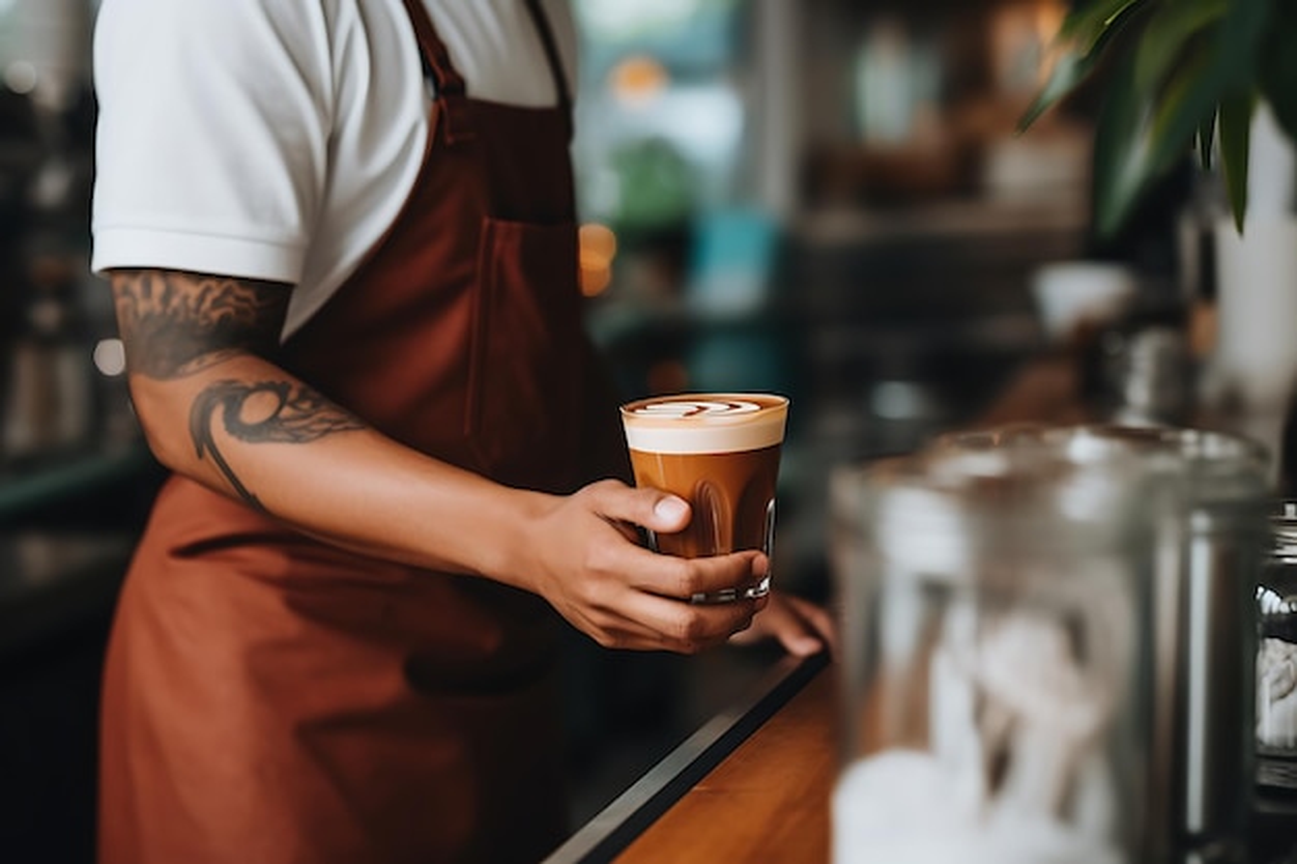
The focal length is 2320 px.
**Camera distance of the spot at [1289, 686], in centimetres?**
113 centimetres

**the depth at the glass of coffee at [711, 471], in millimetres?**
1141 millimetres

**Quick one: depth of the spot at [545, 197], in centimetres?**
153 centimetres

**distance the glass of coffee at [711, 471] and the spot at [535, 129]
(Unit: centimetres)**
44 centimetres

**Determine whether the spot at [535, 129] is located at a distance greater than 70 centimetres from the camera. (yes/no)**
Yes

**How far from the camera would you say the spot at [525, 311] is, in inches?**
58 inches

